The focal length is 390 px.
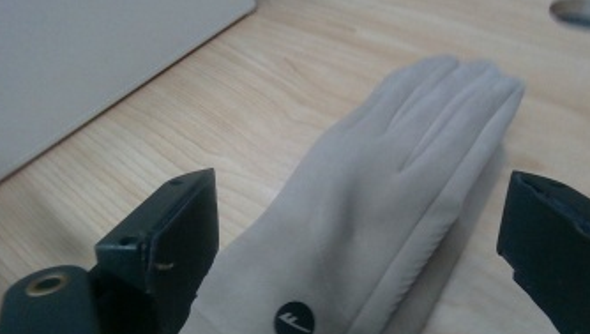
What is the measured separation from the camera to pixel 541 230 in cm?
7.7

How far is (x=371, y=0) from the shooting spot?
33.2 cm

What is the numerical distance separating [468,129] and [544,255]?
0.111m

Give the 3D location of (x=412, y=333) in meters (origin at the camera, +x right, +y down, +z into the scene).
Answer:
(0.049, 0.070, 0.156)

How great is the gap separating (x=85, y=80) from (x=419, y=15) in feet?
0.831

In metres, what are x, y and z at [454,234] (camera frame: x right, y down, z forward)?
(0.077, 0.032, 0.179)

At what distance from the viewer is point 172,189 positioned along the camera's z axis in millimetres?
90

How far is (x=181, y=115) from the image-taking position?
10.76 inches

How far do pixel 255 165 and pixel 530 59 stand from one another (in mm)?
201

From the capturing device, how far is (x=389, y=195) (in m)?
0.171

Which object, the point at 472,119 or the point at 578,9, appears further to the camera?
the point at 578,9

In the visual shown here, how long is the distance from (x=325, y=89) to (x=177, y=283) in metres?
0.207

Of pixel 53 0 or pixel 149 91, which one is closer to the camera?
pixel 53 0

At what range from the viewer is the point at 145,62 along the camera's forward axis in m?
0.295

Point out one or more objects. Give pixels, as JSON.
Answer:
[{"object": "glove", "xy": [387, 168]}]

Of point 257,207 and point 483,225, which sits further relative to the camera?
point 257,207

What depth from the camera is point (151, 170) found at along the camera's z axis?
0.800 feet

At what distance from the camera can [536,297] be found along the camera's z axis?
0.080m
